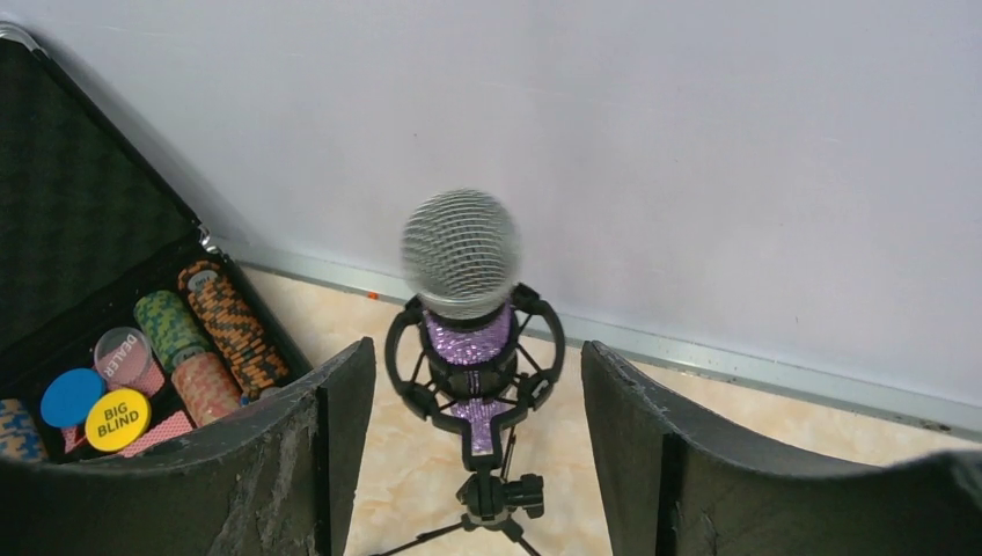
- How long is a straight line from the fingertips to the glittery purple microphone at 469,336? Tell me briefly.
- About 3.3 inches.
